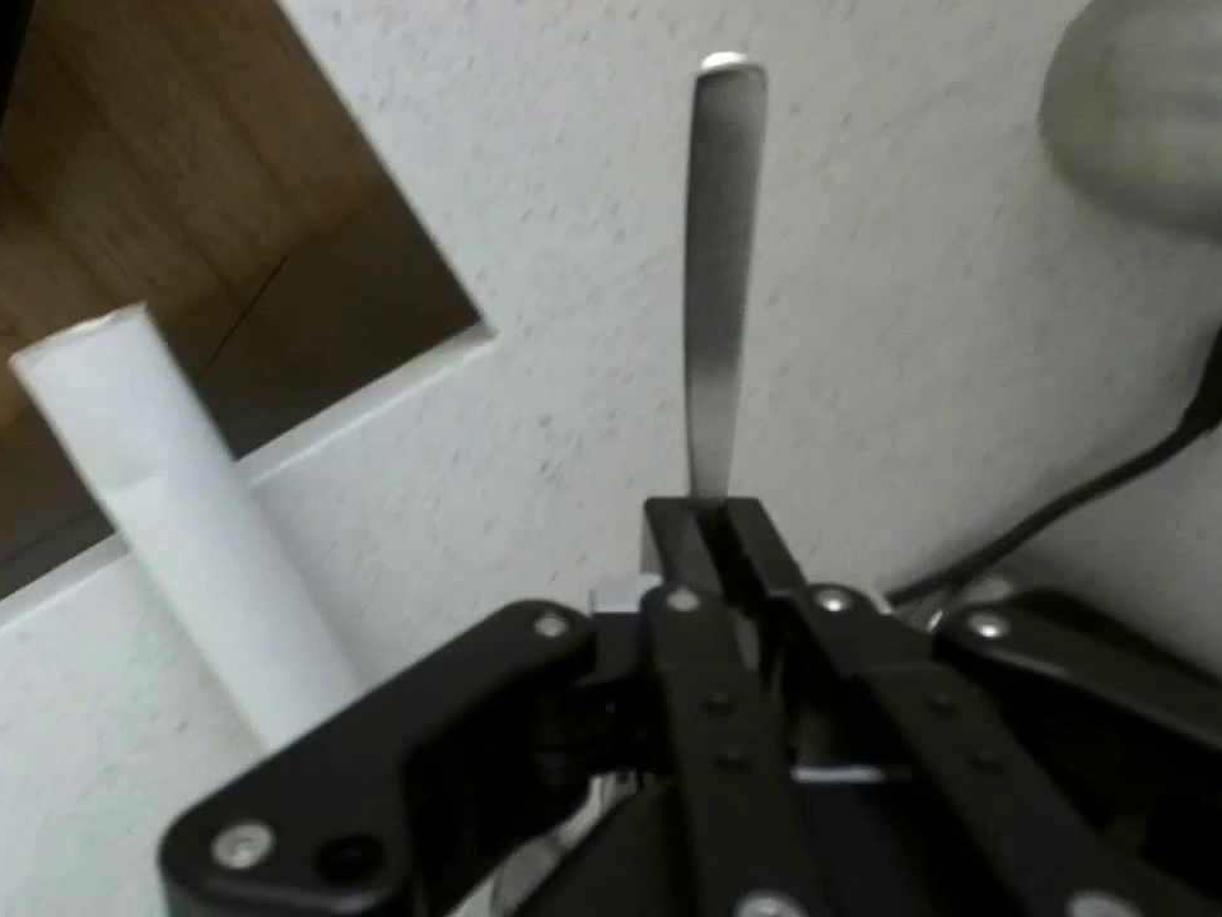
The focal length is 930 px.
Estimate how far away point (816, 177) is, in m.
0.309
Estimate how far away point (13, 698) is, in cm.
38.3
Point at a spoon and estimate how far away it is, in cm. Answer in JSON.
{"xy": [722, 255], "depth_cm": 18.3}
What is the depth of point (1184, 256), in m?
0.331
